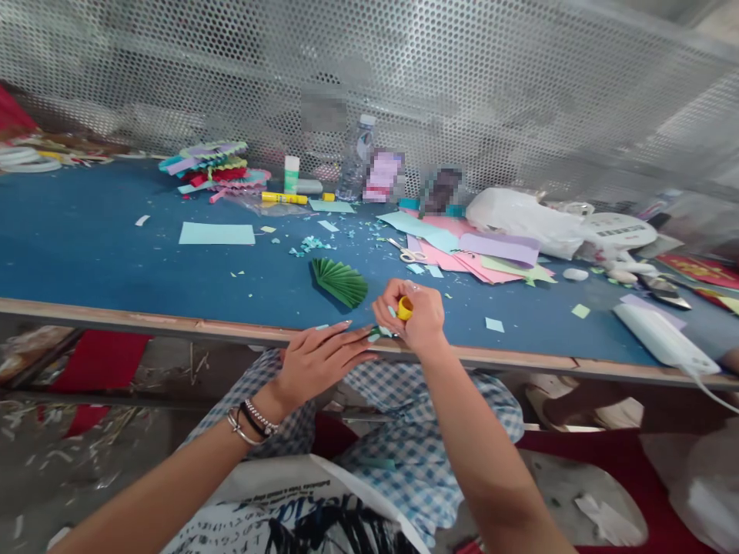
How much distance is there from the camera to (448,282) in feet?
1.451

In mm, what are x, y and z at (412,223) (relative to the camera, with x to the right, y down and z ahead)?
(106, -178, 616)

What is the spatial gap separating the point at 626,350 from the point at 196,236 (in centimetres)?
73.4

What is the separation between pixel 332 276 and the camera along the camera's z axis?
0.355 metres

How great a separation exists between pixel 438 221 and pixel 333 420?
3.209 feet

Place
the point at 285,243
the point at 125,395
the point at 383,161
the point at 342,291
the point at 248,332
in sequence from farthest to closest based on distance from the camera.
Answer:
1. the point at 125,395
2. the point at 383,161
3. the point at 285,243
4. the point at 342,291
5. the point at 248,332

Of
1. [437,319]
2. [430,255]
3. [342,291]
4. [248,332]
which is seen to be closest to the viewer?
[437,319]

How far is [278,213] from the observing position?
0.493m

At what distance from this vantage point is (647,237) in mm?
666

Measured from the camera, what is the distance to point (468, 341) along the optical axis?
335mm

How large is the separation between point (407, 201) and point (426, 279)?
1.420 ft

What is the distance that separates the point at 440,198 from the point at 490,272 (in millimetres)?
315

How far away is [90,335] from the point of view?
3.057ft

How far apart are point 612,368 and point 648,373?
0.068 m

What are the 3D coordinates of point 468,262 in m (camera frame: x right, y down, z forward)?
(0.204, -0.040, 0.517)

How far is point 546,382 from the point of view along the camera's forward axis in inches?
57.20

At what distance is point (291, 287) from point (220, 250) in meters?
0.145

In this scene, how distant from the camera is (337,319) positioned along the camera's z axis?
0.304 meters

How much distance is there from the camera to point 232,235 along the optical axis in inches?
15.42

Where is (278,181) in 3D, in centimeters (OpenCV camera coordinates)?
(-25.6, -35.9, 66.1)

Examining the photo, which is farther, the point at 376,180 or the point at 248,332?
the point at 376,180

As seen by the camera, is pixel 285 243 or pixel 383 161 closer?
pixel 285 243

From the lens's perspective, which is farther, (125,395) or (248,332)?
(125,395)
